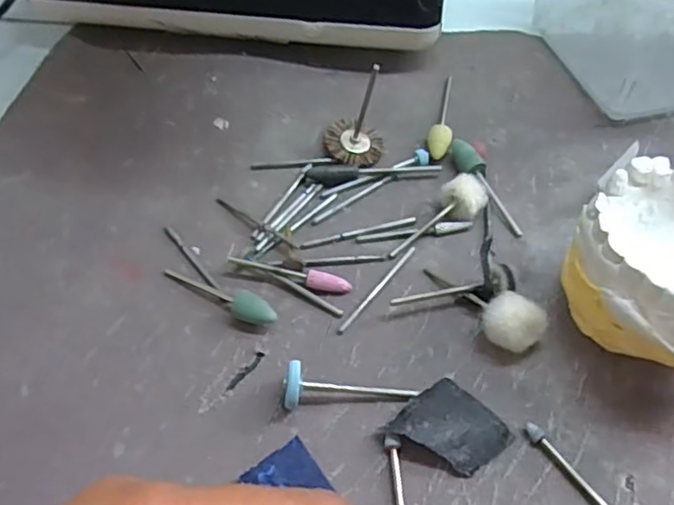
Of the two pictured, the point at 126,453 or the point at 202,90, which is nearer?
the point at 126,453

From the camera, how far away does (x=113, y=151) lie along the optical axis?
0.264 meters

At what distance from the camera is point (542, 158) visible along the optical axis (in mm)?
261

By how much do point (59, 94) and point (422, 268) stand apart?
183 millimetres

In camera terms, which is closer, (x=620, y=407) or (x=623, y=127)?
(x=620, y=407)

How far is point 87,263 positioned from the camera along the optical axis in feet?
0.753

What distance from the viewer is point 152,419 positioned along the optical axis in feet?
0.632

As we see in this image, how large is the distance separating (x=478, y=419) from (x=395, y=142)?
0.124 meters

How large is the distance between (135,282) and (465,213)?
0.402 ft

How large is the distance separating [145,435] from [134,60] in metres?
0.187

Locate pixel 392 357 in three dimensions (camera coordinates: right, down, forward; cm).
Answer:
(1.8, 3.5, 20.6)

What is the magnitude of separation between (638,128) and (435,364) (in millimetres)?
151

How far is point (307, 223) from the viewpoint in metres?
0.239

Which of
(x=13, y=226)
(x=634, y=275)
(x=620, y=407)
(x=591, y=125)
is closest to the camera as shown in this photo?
(x=634, y=275)

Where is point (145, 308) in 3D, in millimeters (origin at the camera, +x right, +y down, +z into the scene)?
(-66, 19, 217)

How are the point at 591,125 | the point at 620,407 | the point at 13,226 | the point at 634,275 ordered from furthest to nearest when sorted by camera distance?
1. the point at 591,125
2. the point at 13,226
3. the point at 620,407
4. the point at 634,275

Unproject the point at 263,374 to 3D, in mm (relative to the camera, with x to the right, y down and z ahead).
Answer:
(-24, 39, 202)

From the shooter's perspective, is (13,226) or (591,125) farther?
(591,125)

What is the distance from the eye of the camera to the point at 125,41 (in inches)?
12.18

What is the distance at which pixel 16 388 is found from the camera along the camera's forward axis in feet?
0.649

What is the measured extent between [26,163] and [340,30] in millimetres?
145

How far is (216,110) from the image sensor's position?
272mm

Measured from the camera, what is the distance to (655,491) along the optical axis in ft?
0.589
